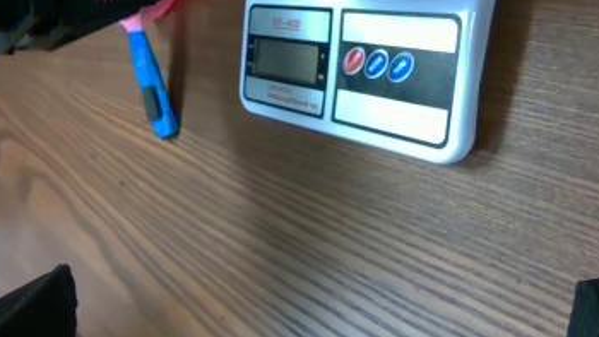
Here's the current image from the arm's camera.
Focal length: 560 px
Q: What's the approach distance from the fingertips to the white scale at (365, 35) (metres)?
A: Approximately 0.176 metres.
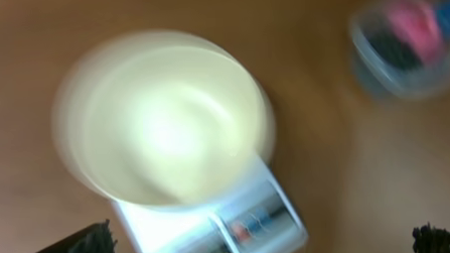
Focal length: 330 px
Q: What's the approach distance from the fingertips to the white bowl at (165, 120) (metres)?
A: Approximately 0.240 metres.
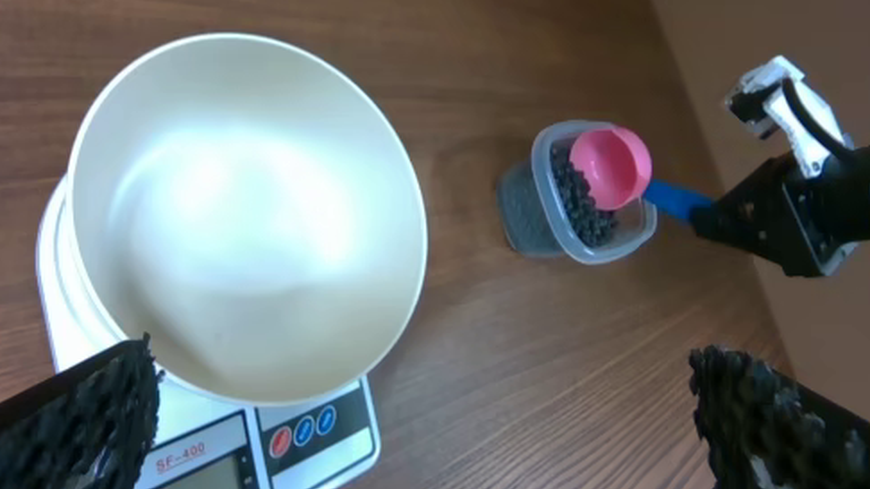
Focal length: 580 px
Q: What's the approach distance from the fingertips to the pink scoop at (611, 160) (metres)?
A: Approximately 0.386 metres.
